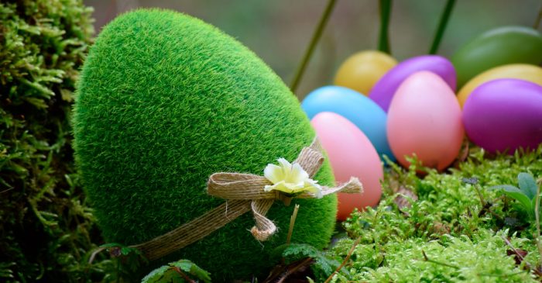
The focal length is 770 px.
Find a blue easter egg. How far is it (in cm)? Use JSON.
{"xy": [351, 112], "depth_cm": 49.2}
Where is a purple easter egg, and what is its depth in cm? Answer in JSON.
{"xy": [407, 70], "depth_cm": 52.7}
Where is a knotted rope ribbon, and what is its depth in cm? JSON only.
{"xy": [240, 204], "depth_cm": 37.1}
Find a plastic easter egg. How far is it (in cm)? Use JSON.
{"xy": [350, 160], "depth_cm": 43.4}
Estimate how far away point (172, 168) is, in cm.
36.8
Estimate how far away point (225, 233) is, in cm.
37.3
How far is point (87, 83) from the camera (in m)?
0.378
